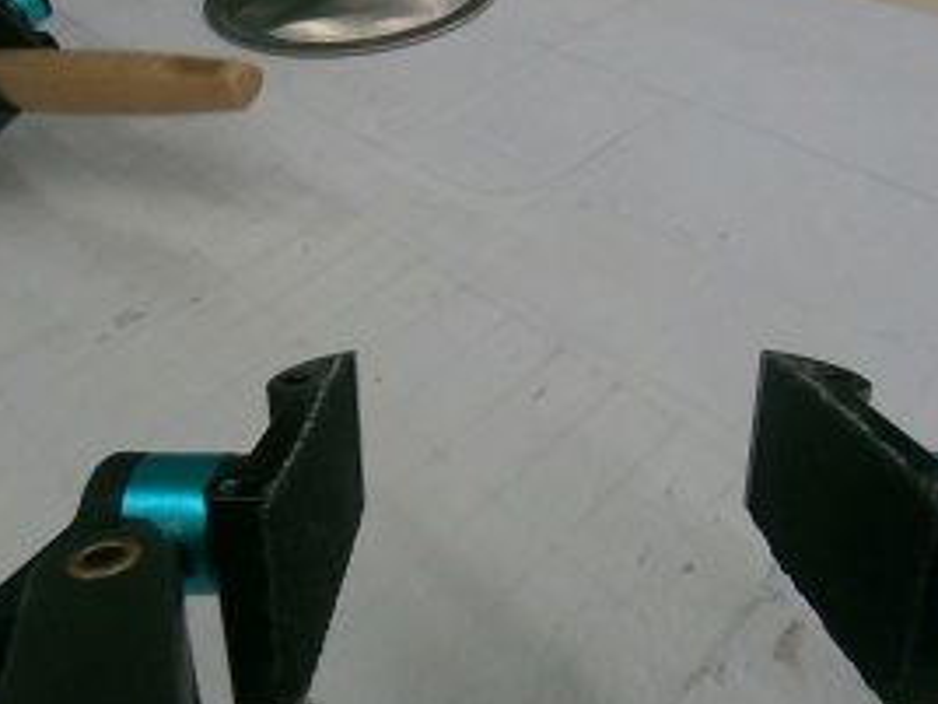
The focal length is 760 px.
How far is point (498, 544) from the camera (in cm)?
17.3
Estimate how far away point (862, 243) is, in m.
0.234
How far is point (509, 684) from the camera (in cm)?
15.3
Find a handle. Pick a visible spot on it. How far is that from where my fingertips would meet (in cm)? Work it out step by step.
Where the fingertips would meet: at (538, 425), depth ≈ 11.2 cm
Handle: at (113, 82), depth ≈ 23.5 cm
Forward = object depth - fingertip depth = 23.5 - 11.2 = 12.3 cm
Right of the fingertips ≈ -12.2 cm
Down from the fingertips ≈ -9.9 cm
Straight-line distance = √(forward² + right² + down²) = √(12.3² + (-12.2)² + (-9.9)²) = 20.0 cm
